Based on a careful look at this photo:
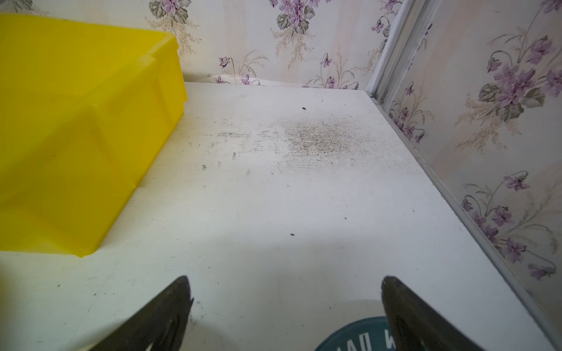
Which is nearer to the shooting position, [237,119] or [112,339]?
[112,339]

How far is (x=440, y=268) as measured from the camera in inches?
7.40

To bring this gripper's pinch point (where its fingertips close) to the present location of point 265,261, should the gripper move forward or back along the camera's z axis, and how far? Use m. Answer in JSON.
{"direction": "forward", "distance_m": 0.082}

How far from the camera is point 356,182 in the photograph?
0.25 metres

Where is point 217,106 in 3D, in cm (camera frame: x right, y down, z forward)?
(-11.1, -10.5, 32.7)

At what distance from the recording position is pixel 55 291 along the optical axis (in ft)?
0.48

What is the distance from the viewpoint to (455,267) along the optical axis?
0.19 m

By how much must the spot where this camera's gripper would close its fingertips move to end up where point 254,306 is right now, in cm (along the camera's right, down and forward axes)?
(-2.3, 4.6, 5.9)

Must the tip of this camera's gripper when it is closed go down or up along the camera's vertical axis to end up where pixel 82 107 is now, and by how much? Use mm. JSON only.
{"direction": "up", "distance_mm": 93}

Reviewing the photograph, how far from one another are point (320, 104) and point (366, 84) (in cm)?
17.7

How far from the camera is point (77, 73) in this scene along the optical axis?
270mm

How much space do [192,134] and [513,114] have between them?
1.370 ft

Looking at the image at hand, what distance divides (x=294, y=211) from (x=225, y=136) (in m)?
0.14

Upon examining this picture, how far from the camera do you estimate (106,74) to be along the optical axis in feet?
0.89

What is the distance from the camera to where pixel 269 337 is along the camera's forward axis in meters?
0.14

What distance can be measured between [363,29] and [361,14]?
2.5 centimetres

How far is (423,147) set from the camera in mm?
373

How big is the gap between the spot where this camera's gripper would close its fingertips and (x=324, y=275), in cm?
9.3

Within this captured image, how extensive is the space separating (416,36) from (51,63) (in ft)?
1.90

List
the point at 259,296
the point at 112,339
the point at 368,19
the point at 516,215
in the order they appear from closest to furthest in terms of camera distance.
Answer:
the point at 112,339 → the point at 259,296 → the point at 516,215 → the point at 368,19

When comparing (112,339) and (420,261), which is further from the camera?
(420,261)

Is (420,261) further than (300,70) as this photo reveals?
No

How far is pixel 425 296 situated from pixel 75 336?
265 mm

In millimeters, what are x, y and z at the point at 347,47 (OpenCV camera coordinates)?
(129, -246, 408)

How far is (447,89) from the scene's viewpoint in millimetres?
327

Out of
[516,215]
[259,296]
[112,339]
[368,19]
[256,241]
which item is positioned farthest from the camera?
[368,19]

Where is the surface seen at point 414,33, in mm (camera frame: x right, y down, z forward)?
(245, -250, 371)
